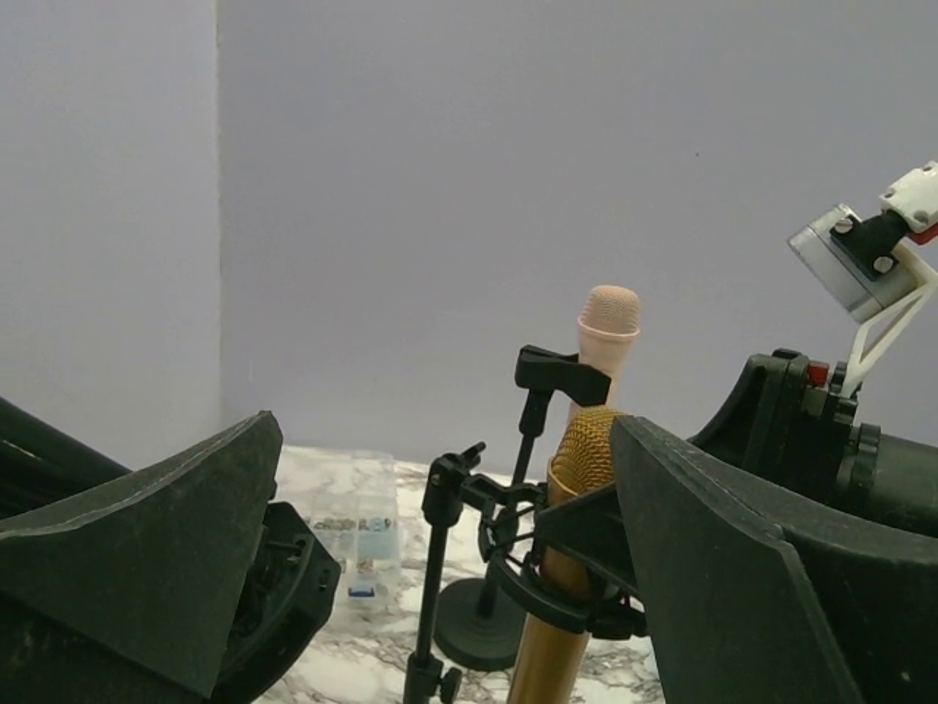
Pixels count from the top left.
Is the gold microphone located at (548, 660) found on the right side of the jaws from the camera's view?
Yes
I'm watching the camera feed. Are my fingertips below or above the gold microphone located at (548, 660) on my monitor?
Above
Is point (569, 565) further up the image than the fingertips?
No
